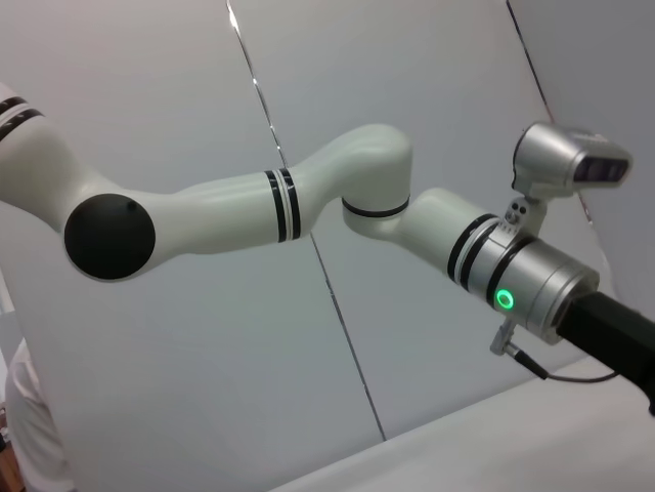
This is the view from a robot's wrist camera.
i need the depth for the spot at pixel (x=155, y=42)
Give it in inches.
around 33.2 in
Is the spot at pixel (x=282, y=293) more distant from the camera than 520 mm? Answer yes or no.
yes
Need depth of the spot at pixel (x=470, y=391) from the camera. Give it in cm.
around 88.4 cm
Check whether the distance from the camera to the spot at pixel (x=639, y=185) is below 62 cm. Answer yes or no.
no
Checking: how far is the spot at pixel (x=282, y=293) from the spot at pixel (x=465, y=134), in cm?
around 35.2 cm
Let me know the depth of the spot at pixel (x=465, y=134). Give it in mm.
around 907 mm
